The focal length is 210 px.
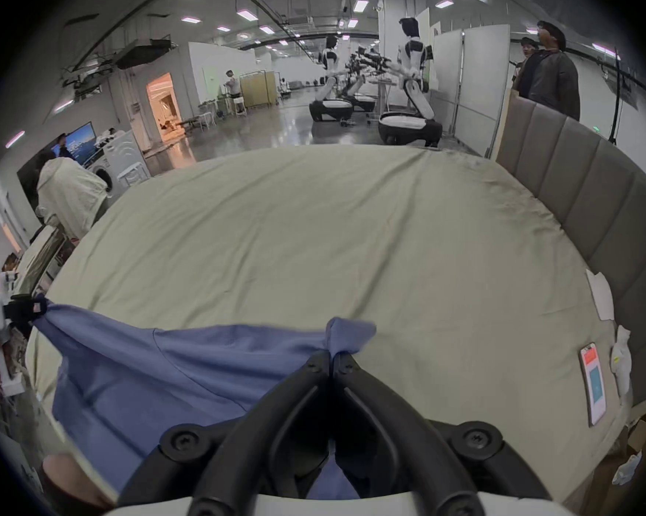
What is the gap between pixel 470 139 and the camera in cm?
203.7

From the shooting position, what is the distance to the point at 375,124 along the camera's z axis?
2936mm

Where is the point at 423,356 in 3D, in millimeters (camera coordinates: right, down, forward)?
(124, 121, 223)

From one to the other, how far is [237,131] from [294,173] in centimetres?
416.7

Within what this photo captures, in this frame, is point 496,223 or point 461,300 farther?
point 496,223

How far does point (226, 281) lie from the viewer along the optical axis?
32.5cm

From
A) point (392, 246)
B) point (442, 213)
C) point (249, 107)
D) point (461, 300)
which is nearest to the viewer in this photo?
point (461, 300)

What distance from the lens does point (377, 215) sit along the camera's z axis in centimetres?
41.6

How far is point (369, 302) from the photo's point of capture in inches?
11.11

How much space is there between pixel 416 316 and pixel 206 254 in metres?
0.385

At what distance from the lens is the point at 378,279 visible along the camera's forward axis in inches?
12.15

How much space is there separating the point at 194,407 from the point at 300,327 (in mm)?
163

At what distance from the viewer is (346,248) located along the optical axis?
0.357 meters

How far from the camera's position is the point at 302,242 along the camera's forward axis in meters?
0.375

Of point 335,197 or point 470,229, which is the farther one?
point 335,197

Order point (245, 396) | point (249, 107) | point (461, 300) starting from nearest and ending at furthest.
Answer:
point (245, 396), point (461, 300), point (249, 107)

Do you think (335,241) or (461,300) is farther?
(335,241)

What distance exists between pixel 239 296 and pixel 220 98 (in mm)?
7898

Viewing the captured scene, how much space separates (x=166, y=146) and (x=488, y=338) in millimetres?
7027

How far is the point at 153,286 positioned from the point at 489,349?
0.579 metres

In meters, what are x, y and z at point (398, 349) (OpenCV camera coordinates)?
(0.094, 0.114, 0.233)

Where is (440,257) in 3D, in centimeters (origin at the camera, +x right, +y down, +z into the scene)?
(20.5, -0.2, 33.0)

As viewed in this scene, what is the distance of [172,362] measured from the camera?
16.5cm
